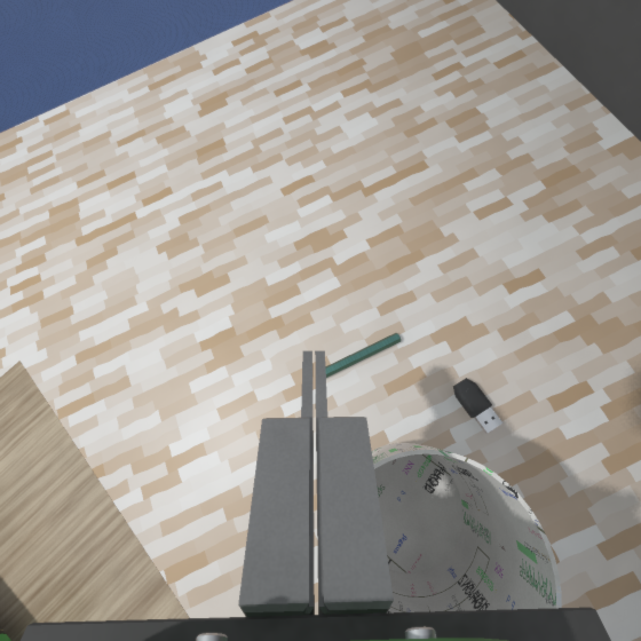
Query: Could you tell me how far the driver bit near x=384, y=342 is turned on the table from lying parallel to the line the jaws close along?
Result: 24 deg
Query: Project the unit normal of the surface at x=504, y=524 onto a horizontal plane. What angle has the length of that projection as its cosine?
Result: 1 deg
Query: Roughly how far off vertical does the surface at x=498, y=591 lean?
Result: 1 deg
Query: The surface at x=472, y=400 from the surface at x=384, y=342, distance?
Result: 7 cm
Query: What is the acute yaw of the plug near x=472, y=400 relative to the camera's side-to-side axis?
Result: 59 deg
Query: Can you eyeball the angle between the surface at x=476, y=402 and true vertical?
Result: 90 deg
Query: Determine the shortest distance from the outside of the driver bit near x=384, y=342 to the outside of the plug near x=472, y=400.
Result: 4 cm
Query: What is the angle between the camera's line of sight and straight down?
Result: 18 deg
